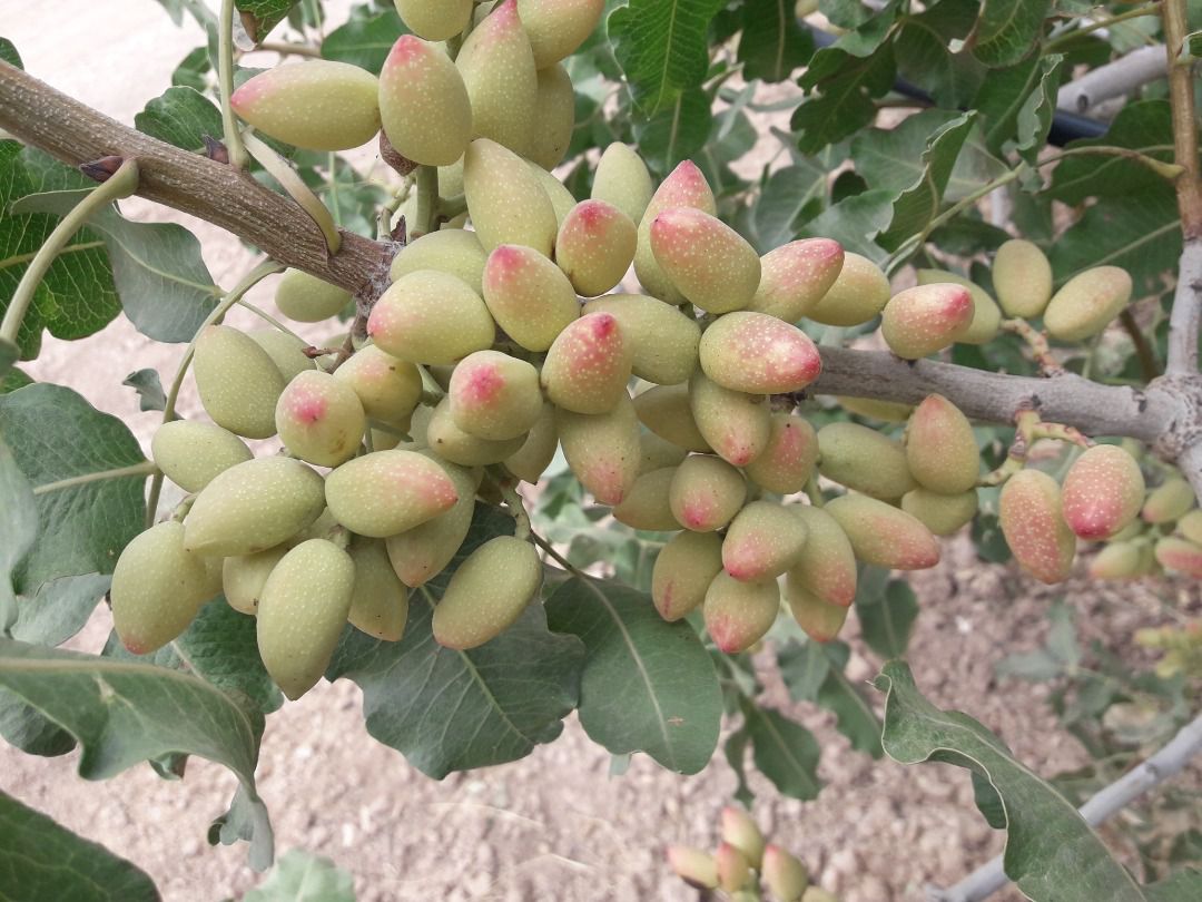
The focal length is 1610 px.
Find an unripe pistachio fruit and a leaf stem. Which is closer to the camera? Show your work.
Unripe pistachio fruit: pixel (312, 105), depth ≈ 23.2 cm
Leaf stem: pixel (190, 354), depth ≈ 25.5 cm
Comparison: 23.2 < 25.5
Answer: unripe pistachio fruit
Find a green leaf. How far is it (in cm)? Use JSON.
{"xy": [463, 682], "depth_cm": 26.8}
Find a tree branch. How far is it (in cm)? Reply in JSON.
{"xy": [1003, 393], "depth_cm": 26.6}
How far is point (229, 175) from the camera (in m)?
0.233
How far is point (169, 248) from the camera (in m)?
0.273
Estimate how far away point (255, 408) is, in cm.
23.8
